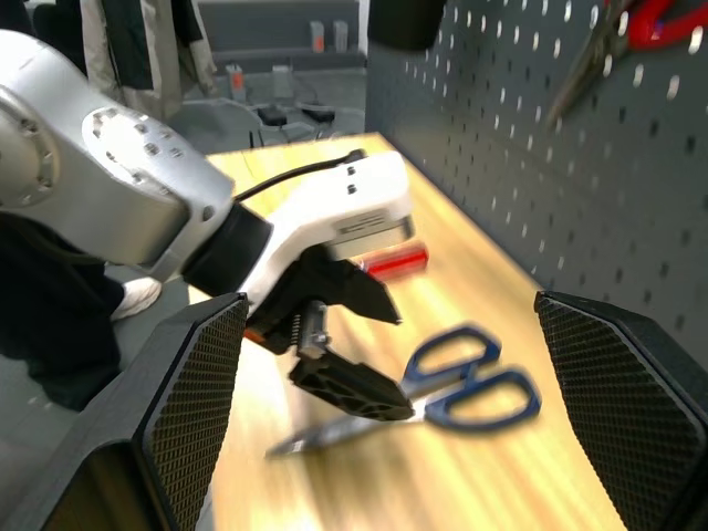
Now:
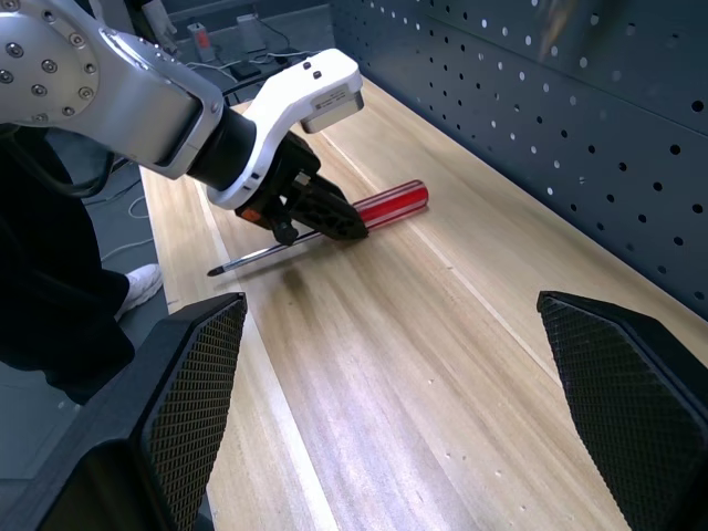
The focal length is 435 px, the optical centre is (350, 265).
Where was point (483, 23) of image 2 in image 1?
[497, 120]
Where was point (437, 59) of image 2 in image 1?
[454, 139]
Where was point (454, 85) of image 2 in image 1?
[465, 163]
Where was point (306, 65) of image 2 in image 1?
moved
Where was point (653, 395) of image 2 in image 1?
on the gripper
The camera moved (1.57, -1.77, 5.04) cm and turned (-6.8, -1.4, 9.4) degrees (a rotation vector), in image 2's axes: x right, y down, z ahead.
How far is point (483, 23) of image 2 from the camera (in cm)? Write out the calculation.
Match in image 1: (497, 120)
Lens distortion: small
Without the rotation = (497, 120) rotated by (6.8, 1.4, -9.4) degrees = (485, 34)
Parallax in y = 34 - 23 = 11 px
Pixels from centre = 34 - 265 = -231 px
Depth = (focal length * move down - pixels from centre * move ahead) / parallax = (435 * (-1.77) - (-231) * 5.04) / 11 = (-769.95 - (-1164.24)) / 11 = 394.29 / 11 = 35.8 cm
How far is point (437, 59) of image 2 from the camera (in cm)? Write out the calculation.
Match in image 1: (454, 139)
Lens distortion: small
Without the rotation = (454, 139) rotated by (6.8, 1.4, -9.4) degrees = (443, 63)
Parallax in x = 443 - 437 = 6 px, too small to triangulate
Depth by eye: about 42.4 cm
